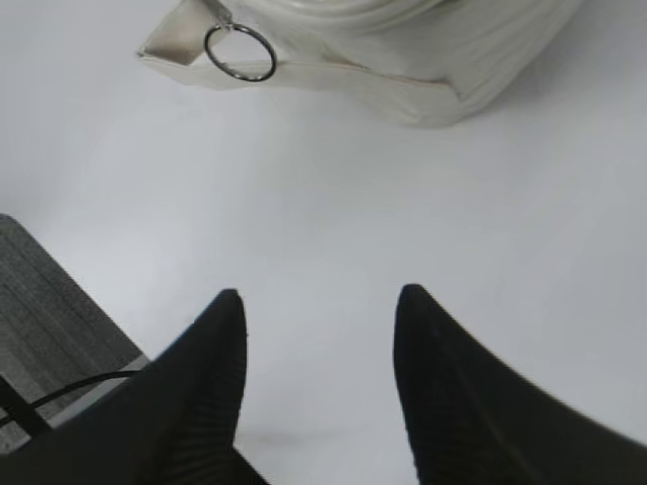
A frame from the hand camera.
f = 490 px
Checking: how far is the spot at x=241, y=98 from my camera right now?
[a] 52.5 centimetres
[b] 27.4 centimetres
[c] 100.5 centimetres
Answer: b
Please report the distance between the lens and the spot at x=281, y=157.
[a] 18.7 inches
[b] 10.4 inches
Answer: b
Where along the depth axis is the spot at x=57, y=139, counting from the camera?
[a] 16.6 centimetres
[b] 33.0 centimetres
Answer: b
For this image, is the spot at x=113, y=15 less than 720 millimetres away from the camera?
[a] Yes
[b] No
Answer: a
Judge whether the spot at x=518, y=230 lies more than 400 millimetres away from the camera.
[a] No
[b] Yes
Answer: a
